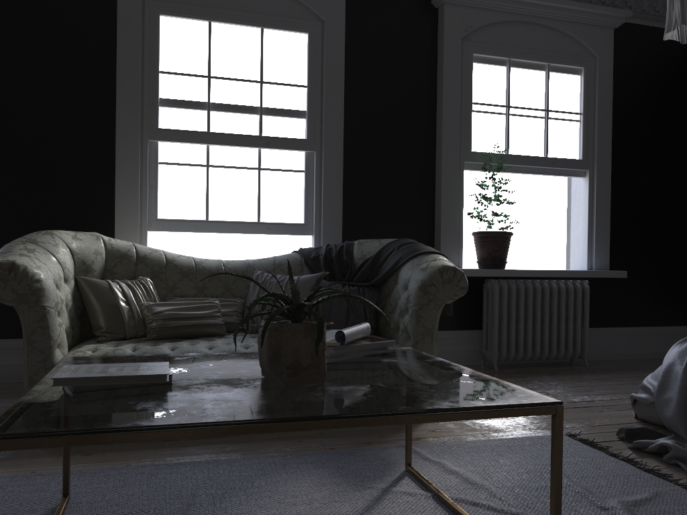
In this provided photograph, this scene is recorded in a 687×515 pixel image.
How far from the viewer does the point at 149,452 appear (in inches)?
115

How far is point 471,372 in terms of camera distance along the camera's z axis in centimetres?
209

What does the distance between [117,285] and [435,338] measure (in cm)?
205

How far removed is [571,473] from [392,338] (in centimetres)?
159

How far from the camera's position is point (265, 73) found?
499cm

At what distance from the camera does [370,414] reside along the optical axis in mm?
1502

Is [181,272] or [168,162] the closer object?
[181,272]

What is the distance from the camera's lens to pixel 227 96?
4.91 metres

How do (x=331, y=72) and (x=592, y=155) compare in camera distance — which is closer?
(x=331, y=72)

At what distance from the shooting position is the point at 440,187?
5.42m

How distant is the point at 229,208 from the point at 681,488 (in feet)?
12.2

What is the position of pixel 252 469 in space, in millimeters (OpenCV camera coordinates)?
(-410, 904, 2681)

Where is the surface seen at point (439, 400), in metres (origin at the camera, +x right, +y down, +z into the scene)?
(0.26, 0.36, 1.65)

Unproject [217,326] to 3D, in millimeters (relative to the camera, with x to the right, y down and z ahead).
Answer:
(-820, 375, 3879)

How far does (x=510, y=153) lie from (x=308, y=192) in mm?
2007

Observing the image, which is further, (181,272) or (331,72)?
(331,72)

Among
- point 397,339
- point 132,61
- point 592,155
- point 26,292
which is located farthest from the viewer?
point 592,155

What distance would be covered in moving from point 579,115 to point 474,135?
46.7 inches

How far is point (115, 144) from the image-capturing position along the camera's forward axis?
462 cm

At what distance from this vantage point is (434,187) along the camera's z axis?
553 cm

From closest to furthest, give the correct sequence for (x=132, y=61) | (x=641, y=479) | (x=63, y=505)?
(x=63, y=505) < (x=641, y=479) < (x=132, y=61)

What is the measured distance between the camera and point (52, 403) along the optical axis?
61.2 inches

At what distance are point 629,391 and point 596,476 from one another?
2126 mm
